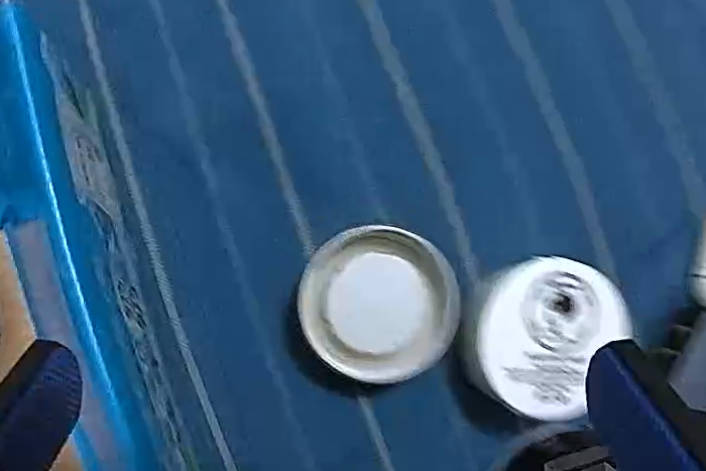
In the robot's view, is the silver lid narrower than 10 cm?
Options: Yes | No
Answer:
Yes
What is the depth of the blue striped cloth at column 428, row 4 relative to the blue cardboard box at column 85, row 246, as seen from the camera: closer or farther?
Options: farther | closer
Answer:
farther
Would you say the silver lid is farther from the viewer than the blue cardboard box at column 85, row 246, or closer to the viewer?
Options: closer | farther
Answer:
farther
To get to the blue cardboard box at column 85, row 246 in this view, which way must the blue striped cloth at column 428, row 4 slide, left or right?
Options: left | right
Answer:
left
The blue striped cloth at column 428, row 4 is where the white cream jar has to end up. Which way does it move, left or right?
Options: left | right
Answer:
left
